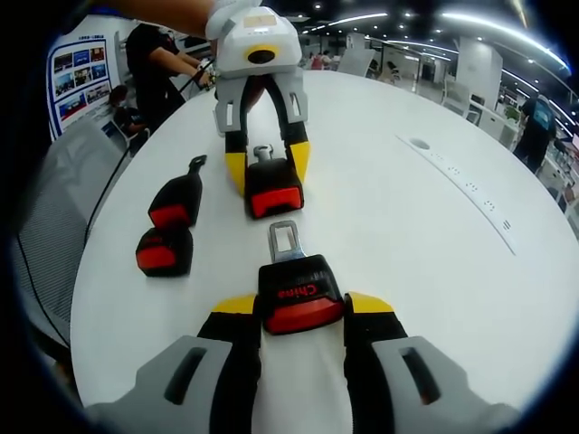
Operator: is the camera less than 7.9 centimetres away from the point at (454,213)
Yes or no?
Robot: no
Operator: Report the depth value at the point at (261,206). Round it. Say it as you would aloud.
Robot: seventeen centimetres
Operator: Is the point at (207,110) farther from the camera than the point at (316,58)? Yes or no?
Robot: no
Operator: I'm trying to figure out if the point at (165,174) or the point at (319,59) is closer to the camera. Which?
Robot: the point at (165,174)
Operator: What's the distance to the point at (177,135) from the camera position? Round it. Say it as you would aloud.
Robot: thirty-nine centimetres
